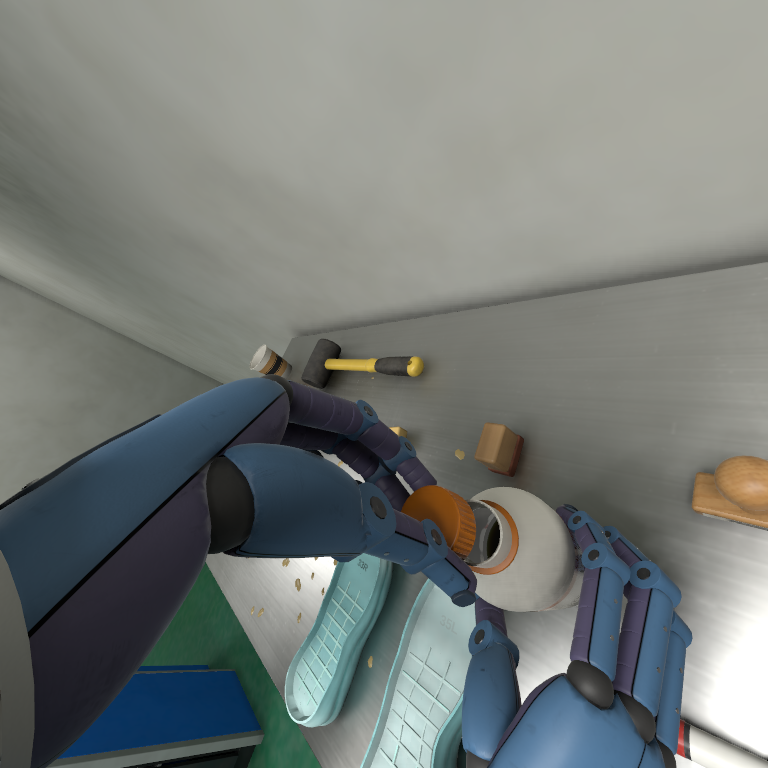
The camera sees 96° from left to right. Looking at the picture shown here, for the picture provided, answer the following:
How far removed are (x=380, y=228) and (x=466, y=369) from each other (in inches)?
9.16

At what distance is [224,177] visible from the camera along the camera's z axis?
0.508 m

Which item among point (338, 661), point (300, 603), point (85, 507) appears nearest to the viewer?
point (85, 507)

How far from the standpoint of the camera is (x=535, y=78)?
26.3 cm

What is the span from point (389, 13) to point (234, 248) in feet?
1.757

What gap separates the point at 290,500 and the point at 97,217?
107.3cm

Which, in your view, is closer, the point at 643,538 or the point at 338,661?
the point at 643,538

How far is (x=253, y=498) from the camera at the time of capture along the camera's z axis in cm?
8.1

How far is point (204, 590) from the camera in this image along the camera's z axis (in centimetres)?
249.6

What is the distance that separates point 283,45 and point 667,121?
32.5cm

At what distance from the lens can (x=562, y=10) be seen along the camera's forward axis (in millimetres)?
225

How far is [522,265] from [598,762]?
44.1 centimetres

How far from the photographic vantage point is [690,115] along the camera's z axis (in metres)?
0.248

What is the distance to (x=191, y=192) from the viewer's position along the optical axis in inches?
22.67

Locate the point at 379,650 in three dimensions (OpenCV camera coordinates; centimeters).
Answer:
(-0.5, 30.0, 38.7)

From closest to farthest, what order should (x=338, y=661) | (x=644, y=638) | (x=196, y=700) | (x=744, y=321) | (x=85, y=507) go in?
(x=85, y=507) → (x=644, y=638) → (x=744, y=321) → (x=338, y=661) → (x=196, y=700)

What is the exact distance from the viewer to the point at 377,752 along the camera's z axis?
12.33 inches

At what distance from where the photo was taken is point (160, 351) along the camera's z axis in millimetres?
2810

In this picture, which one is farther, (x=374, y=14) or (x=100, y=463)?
(x=374, y=14)

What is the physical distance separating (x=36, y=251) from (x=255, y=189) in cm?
145.5

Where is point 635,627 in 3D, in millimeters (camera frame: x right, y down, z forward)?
(118, 115, 162)

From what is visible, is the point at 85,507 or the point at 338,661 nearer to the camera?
the point at 85,507

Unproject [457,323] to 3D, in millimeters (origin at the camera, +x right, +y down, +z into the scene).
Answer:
(119, -98, 557)
